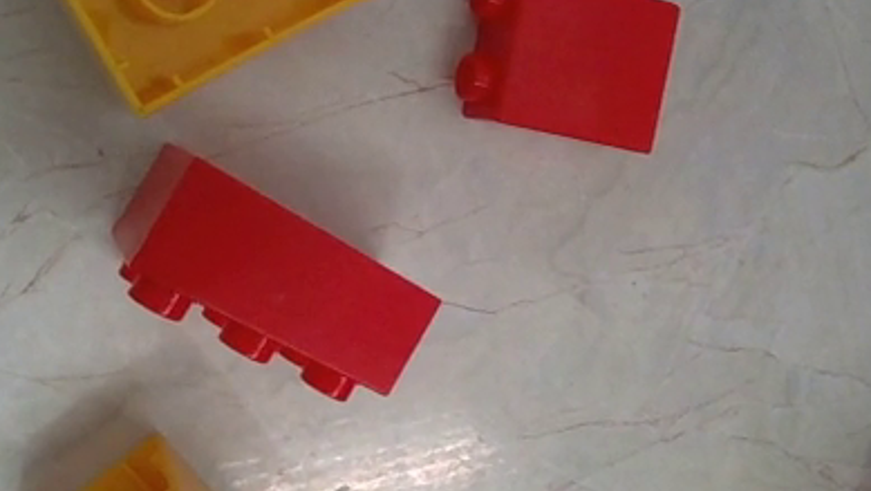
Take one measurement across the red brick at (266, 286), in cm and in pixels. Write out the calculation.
Actual span ≈ 2.5 cm
Endpoints: (231, 348), (306, 218)
Apparent span = √((306 − 231)² + (348 − 218)²) = 150 px
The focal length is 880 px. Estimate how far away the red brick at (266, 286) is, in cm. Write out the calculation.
Distance from the camera = focal length × actual span ÷ apparent span = 880 × 2.5 ÷ 150 = 14.7 cm
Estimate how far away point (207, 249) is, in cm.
13.2
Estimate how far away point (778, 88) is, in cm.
22.0
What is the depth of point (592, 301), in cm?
20.6
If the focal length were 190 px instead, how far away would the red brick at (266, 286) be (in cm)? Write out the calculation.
Distance from the camera = focal length × actual span ÷ apparent span = 190 × 2.5 ÷ 150 = 3.2 cm
